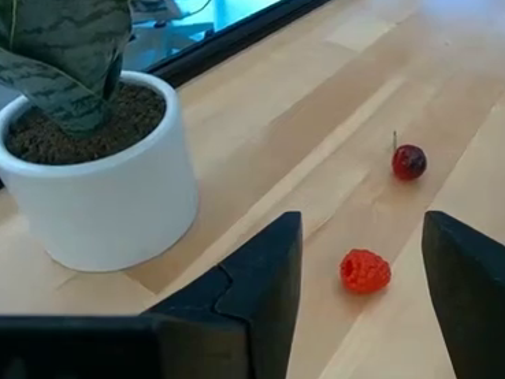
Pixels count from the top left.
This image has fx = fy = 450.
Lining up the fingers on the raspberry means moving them 13 mm to the right and 79 mm down.
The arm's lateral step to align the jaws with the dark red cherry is 50 mm to the right.
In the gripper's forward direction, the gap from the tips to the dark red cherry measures 182 mm.
